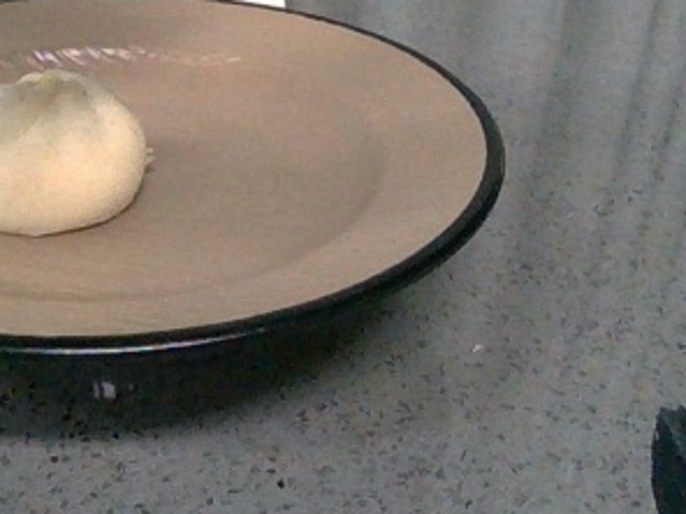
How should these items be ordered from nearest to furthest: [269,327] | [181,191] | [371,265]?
[269,327] < [371,265] < [181,191]

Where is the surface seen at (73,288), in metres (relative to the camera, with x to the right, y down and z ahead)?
(-0.074, 0.009, 0.248)

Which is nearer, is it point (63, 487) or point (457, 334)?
point (63, 487)

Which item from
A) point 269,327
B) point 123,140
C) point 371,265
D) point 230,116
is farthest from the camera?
point 230,116

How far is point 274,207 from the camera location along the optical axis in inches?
11.39

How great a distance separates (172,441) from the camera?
0.720 feet

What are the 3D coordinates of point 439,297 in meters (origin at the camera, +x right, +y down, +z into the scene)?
(0.028, 0.012, 0.286)

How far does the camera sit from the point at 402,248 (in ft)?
0.722

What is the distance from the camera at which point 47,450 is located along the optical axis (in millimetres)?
212

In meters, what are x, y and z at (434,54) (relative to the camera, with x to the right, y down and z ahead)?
(0.044, -0.102, 0.474)

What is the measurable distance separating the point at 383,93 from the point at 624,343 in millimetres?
106

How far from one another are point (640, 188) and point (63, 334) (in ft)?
0.811

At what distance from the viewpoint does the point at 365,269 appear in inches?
8.38

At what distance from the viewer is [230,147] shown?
31.2 centimetres

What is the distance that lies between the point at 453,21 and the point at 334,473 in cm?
36.0

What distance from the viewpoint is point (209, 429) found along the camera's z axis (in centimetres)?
22.5

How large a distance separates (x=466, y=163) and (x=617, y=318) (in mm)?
71

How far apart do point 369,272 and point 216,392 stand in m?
0.056

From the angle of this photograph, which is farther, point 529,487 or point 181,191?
point 181,191

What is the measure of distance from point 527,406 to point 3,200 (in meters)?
0.149

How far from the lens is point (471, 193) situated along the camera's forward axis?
239 mm

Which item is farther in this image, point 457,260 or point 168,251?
point 457,260

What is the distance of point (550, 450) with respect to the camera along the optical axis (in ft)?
0.768
